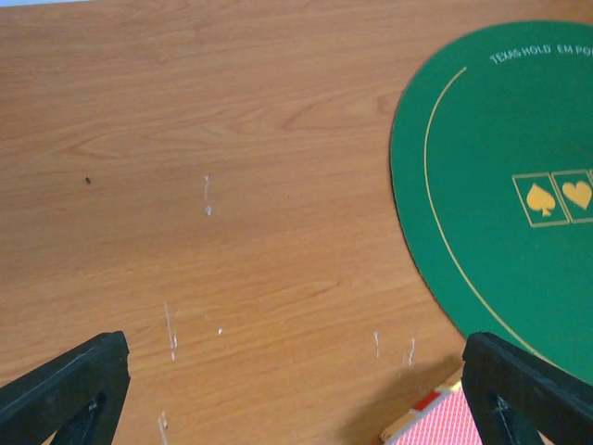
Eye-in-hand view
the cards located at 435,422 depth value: 25 centimetres.
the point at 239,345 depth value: 29 centimetres.
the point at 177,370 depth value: 28 centimetres.
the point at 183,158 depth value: 35 centimetres.
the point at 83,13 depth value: 40 centimetres.
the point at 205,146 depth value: 35 centimetres.
